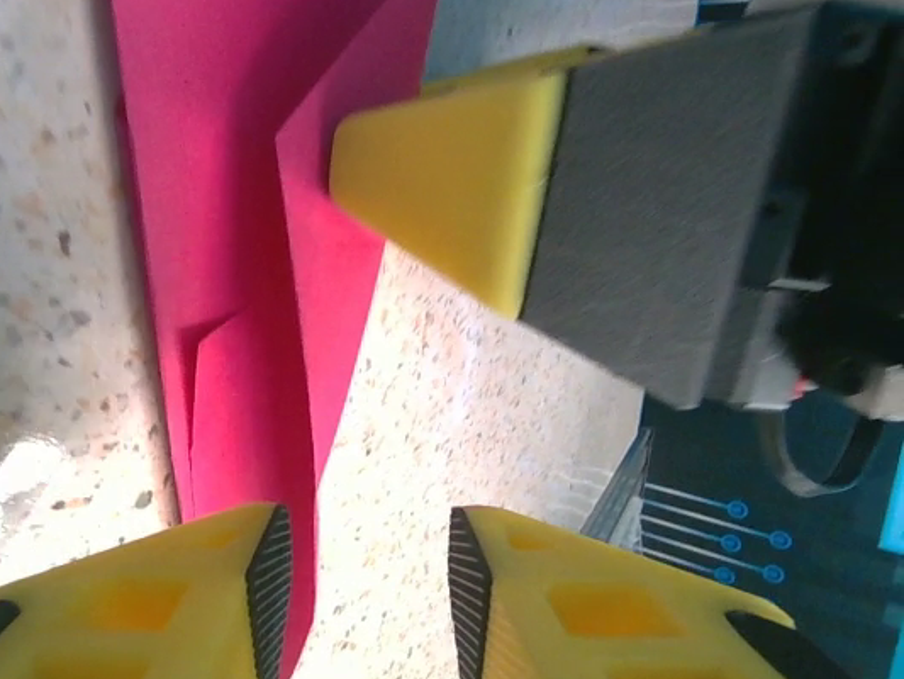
Q: Question for the scene: gripper goes 7.5 centimetres ahead in its facing direction — is the pink paper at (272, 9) still beyond it?
A: No.
Q: Which way should you move, and how far in each direction, so you point directly at the pink paper? Give it in centimetres.
A: The offset is 1.8 centimetres left and 6.5 centimetres up.
